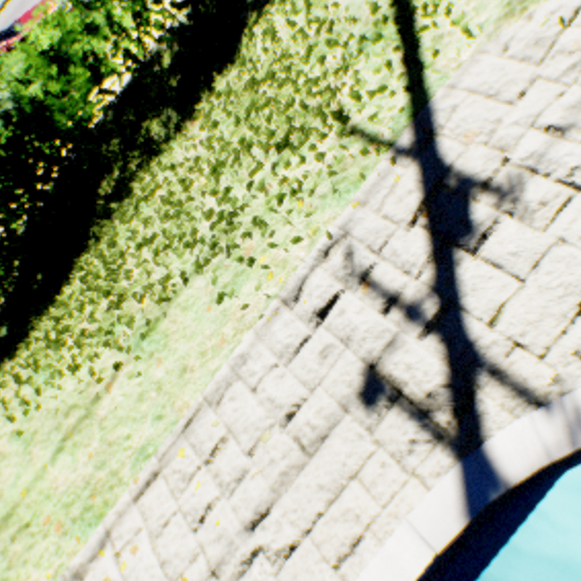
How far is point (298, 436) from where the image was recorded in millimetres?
5187

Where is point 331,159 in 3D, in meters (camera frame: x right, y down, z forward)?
(0.39, -1.29, 6.44)

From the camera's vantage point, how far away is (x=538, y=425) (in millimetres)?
4051

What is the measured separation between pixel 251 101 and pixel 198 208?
4.71 feet

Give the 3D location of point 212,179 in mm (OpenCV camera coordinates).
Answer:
(-931, -1306, 7637)

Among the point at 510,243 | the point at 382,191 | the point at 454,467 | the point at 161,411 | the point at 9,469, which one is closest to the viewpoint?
the point at 454,467

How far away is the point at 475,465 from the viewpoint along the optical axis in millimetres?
4184

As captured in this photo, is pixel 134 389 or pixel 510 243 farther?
pixel 134 389

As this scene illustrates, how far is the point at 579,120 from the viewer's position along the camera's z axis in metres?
4.87

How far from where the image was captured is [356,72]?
22.2 feet

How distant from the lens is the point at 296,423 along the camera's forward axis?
17.2 feet

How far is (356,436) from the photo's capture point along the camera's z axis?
486cm

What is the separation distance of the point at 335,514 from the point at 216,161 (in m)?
4.52

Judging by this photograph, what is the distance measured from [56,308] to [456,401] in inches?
231

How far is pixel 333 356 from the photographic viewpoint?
5.33 meters

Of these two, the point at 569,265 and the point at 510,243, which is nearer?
the point at 569,265

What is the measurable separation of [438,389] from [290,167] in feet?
10.2

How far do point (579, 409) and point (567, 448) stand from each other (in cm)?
24

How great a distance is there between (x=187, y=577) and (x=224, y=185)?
4.10 metres

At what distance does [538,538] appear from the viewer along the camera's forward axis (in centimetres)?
484

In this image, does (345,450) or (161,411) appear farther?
(161,411)

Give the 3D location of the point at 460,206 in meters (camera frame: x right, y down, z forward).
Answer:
(1.32, -0.66, 5.19)

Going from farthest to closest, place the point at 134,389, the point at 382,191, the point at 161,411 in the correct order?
the point at 134,389 → the point at 161,411 → the point at 382,191
